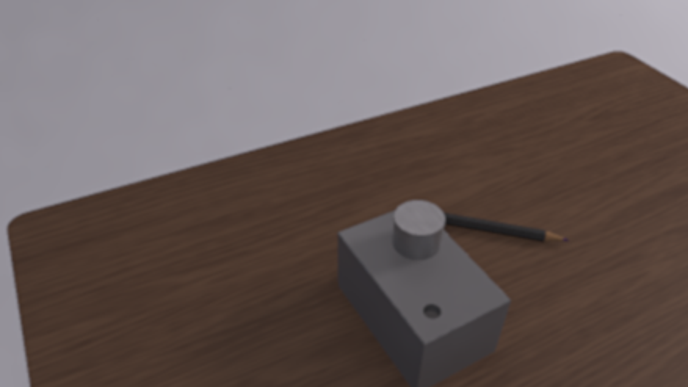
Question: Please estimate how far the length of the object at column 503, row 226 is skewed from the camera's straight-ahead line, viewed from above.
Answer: 75 degrees

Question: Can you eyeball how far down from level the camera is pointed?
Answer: 41 degrees

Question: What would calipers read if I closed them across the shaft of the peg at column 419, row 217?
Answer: 2 centimeters

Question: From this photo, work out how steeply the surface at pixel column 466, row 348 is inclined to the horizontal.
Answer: 90 degrees

